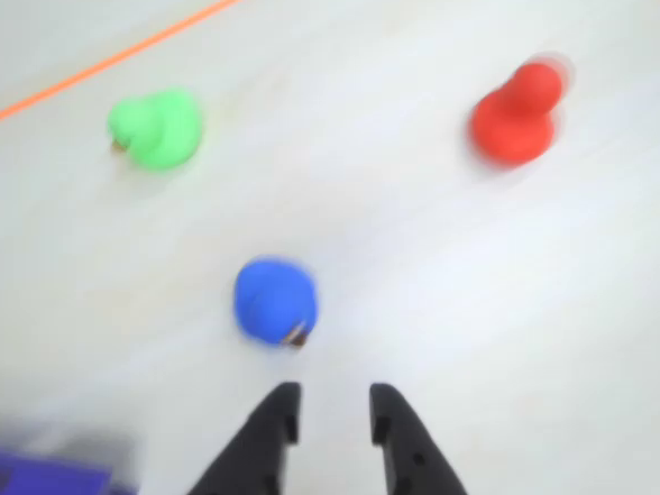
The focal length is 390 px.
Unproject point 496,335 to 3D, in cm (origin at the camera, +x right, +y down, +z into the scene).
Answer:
(10.2, 5.4, 24.7)

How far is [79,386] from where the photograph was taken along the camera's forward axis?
0.771 ft

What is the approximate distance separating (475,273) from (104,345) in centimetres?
25.1

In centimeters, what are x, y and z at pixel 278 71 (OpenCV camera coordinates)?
(-4.3, -14.5, 33.3)

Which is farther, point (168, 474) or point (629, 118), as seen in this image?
point (629, 118)

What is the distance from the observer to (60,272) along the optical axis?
0.263 meters

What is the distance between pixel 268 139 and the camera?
0.307 m

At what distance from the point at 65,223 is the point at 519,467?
0.334 meters

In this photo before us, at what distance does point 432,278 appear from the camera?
0.865 feet

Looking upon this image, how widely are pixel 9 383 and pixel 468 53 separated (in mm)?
415

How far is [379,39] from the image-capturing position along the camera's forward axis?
1.131 feet

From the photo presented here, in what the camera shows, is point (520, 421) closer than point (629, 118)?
Yes

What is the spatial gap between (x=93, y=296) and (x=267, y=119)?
0.611 ft

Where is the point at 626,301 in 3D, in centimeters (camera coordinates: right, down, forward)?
(18.3, 3.4, 25.6)

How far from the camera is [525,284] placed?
0.859 feet

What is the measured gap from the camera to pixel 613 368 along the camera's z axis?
0.778 ft

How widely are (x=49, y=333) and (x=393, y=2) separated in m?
0.380

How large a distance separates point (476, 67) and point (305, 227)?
189 millimetres

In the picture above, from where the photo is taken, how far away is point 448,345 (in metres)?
0.244

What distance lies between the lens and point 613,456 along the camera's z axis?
0.215 m
